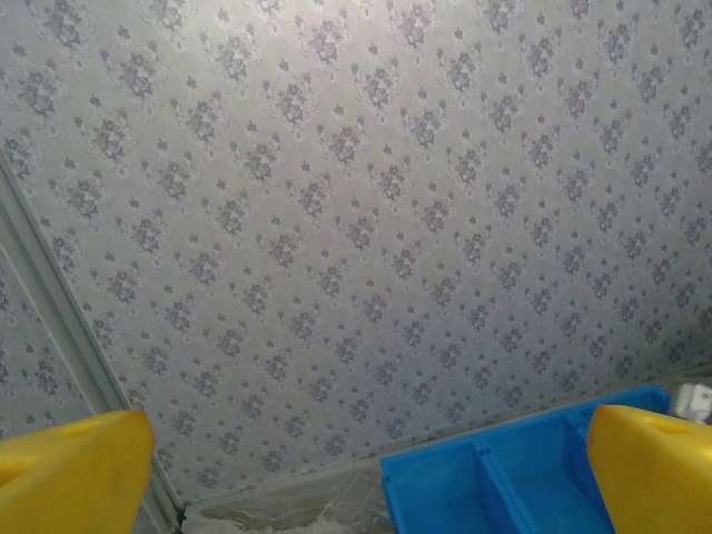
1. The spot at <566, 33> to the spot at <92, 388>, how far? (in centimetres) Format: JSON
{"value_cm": 84.1}
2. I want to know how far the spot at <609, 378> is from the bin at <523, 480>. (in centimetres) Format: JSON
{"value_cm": 30.3}
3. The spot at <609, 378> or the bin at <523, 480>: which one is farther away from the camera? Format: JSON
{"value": "spot at <609, 378>"}
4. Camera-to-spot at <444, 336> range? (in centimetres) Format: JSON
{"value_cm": 74.9}
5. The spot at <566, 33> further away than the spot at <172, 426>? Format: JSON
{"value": false}
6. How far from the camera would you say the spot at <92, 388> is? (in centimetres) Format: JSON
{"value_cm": 63.4}
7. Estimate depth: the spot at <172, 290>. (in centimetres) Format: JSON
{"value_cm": 63.4}
